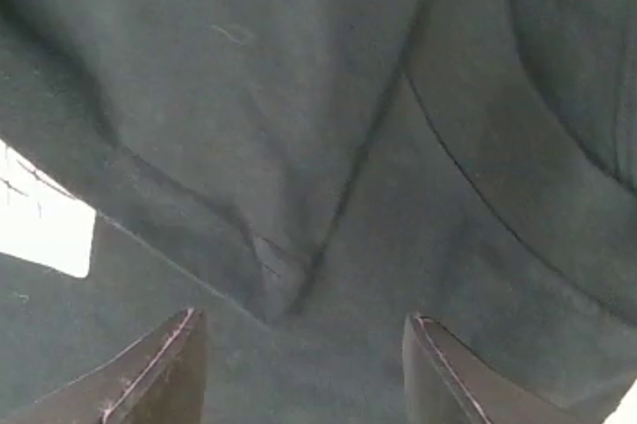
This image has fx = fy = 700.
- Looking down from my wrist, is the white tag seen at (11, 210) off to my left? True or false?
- True.
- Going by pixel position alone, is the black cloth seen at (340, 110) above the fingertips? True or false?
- True.
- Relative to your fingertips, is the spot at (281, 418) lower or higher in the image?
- Lower.
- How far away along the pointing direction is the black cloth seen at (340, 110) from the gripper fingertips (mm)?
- Around 58 mm.
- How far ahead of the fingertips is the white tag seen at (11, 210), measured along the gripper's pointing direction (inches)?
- Around 2.5 in.
